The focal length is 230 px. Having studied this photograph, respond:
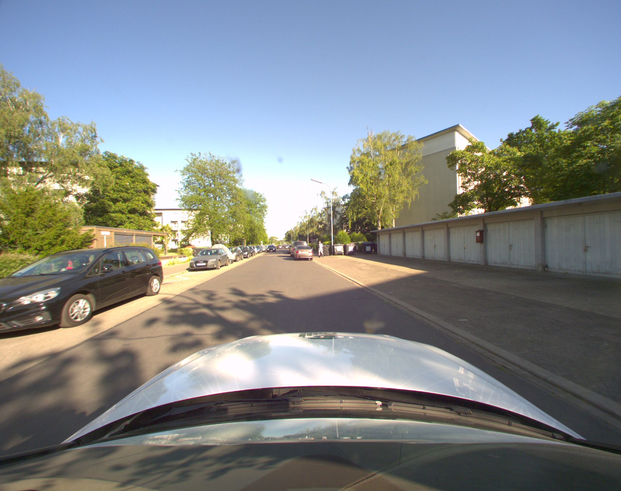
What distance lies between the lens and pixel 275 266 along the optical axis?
16466 millimetres

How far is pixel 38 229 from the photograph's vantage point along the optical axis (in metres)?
14.5

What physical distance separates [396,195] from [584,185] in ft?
58.3

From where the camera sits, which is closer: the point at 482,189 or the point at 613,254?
the point at 613,254

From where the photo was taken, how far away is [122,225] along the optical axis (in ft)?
95.5

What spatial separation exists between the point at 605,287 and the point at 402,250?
15028 mm

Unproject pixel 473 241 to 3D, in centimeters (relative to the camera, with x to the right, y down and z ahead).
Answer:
(931, -16, 1360)

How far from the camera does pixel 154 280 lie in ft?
24.8

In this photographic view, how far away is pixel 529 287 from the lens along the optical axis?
717cm

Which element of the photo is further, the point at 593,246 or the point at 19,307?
the point at 593,246

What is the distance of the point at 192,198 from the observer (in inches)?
1548

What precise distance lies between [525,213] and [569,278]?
3453mm

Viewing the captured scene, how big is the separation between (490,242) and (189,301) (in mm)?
14403

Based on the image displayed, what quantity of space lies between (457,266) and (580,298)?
7522mm

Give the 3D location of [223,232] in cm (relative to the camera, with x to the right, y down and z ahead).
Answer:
(-1544, -192, 3918)

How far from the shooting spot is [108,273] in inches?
227

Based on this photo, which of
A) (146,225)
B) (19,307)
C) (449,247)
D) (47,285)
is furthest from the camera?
(146,225)

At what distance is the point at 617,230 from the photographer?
7.75 meters

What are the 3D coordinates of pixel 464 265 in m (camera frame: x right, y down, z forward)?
(8.42, 1.21, 13.03)

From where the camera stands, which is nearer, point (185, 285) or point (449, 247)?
point (185, 285)

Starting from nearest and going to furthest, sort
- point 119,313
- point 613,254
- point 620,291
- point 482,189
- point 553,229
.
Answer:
1. point 119,313
2. point 620,291
3. point 613,254
4. point 553,229
5. point 482,189

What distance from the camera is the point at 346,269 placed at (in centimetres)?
1410

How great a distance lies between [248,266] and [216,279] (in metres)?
6.63
